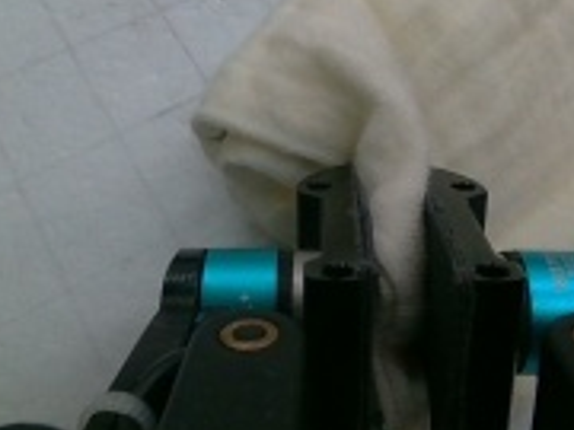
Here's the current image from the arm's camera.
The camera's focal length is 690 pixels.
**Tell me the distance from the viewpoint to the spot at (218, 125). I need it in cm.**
10.7

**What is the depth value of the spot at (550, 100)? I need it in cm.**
11.6

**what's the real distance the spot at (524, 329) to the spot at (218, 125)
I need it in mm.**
55

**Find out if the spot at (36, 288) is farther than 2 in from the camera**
Yes.

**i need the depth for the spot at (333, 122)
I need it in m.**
0.102

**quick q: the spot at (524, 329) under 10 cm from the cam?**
Yes.

